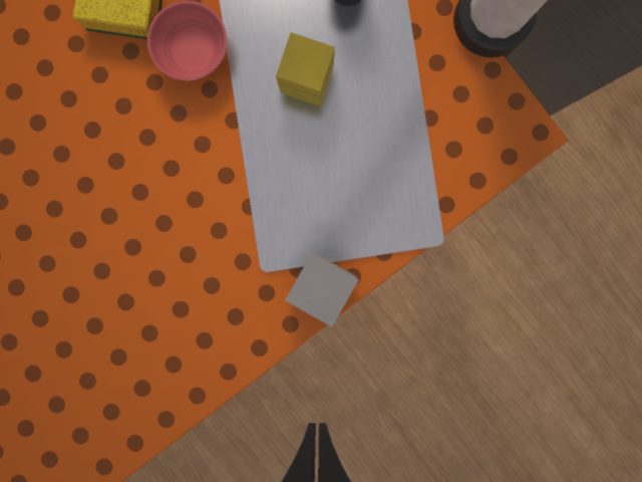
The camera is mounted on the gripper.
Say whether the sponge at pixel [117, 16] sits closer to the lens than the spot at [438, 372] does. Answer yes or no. yes
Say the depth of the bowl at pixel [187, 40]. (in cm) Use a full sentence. The bowl at pixel [187, 40] appears at a camera distance of 49.5 centimeters.
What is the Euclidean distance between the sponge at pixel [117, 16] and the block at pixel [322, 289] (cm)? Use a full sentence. The distance of the sponge at pixel [117, 16] from the block at pixel [322, 289] is about 38.4 centimeters.
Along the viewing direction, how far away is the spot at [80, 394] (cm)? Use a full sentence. The camera sees the spot at [80, 394] at a depth of 50.3 centimeters.
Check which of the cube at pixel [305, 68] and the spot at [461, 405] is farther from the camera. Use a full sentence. From the camera's viewpoint, the farther of the cube at pixel [305, 68] and the spot at [461, 405] is the spot at [461, 405].
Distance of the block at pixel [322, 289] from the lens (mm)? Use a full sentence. The distance between the lens and the block at pixel [322, 289] is 442 millimeters.
